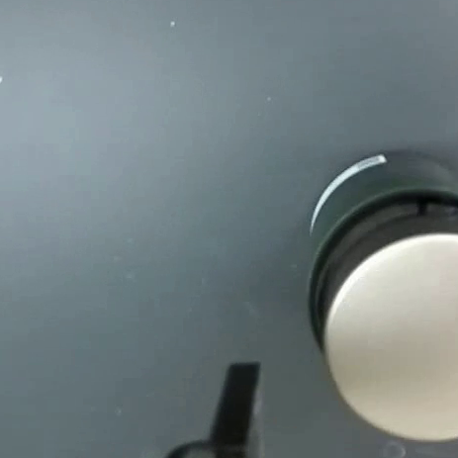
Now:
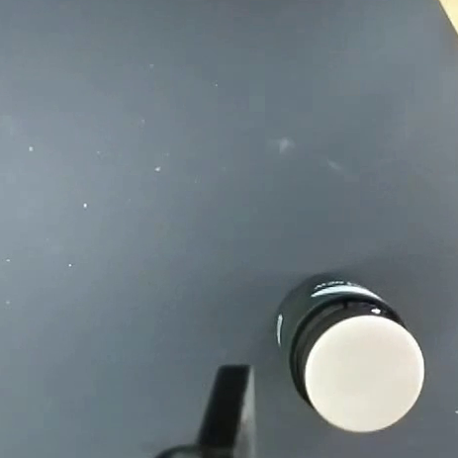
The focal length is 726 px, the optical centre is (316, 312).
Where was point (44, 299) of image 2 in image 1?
out of view
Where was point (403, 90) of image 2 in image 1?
out of view
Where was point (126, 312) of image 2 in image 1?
[88, 172]
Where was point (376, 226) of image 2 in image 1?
out of view
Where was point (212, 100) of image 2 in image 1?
out of view
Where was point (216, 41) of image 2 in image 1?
out of view
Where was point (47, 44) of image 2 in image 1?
out of view
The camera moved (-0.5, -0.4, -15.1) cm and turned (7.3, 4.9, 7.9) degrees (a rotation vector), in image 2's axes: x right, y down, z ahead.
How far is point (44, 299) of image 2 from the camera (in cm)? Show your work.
Match in image 1: out of view, so can't triangulate
Depth ≈ 42.3 cm
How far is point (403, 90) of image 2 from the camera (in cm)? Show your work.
Match in image 1: out of view, so can't triangulate
Depth ≈ 42.5 cm
